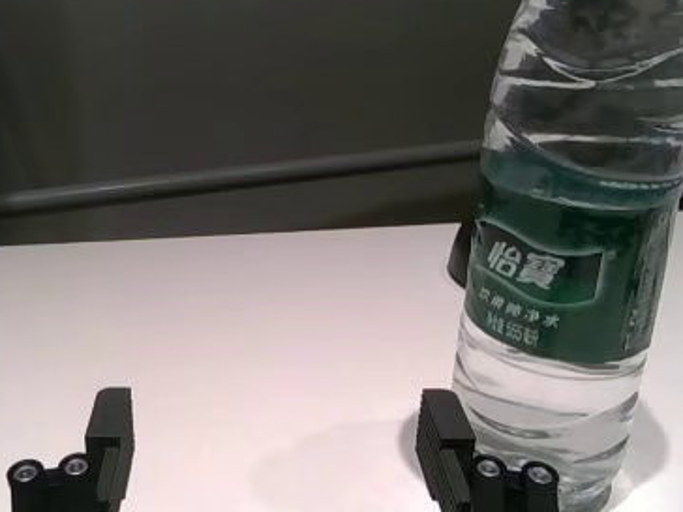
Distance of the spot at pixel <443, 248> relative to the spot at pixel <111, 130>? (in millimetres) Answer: 480 millimetres
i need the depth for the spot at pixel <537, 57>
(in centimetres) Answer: 22.0 centimetres
